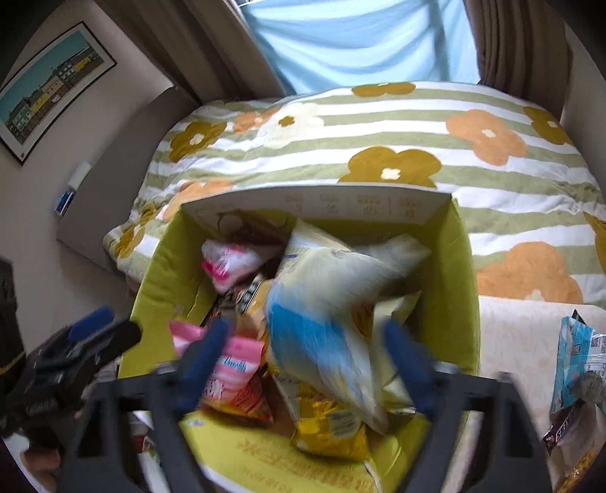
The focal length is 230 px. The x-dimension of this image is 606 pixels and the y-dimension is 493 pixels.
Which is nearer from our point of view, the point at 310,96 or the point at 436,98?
the point at 436,98

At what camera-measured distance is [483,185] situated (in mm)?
437

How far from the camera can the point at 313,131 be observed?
2.411 ft

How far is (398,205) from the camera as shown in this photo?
6.94 inches

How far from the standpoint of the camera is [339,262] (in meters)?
0.143

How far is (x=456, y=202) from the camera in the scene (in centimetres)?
14.2

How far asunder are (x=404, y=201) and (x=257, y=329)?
0.168 meters

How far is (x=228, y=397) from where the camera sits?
18.7cm

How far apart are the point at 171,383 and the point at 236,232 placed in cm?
24.6

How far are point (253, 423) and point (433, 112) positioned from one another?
3.022ft

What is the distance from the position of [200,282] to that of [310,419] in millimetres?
229

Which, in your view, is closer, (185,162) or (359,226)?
(359,226)

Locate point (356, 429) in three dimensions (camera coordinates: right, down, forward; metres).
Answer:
(0.044, 0.143, 0.154)

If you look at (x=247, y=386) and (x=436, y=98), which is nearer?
(x=247, y=386)

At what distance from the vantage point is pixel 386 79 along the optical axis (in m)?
0.902

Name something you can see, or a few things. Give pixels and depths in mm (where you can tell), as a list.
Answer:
- blurred cream-and-blue foil snack bag (322, 303): 143 mm
- wrapped snacks (580, 364)

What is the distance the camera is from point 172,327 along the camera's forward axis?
0.224 metres

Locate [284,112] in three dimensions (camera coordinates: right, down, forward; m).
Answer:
(-0.081, -0.610, 0.829)
